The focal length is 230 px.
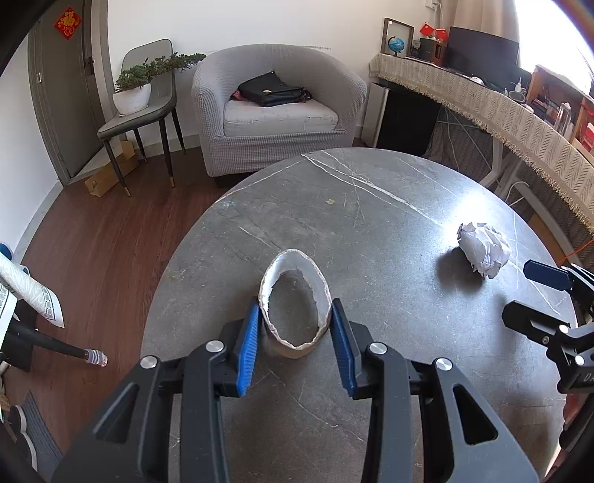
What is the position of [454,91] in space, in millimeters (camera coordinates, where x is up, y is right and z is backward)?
(684, 706, -644)

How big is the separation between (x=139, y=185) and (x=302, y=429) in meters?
1.440

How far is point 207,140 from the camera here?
793mm

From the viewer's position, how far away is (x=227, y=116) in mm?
770

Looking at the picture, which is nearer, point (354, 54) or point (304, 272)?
point (304, 272)

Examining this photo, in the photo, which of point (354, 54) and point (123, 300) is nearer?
point (123, 300)

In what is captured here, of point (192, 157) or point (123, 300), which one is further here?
point (192, 157)

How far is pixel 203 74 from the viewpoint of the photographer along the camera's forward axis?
63.6 cm

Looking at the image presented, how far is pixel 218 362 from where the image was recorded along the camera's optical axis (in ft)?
0.233

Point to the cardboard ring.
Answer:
[295, 303]

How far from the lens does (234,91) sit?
0.987 m

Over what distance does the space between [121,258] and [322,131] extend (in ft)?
3.323

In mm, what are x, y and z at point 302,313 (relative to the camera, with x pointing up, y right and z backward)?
(-40, 5, -132)

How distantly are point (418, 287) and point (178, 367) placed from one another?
6.08 inches

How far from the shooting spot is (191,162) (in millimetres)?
1241

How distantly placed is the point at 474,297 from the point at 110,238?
1.238 meters

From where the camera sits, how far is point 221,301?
0.134 metres

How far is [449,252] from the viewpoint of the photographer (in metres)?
0.169
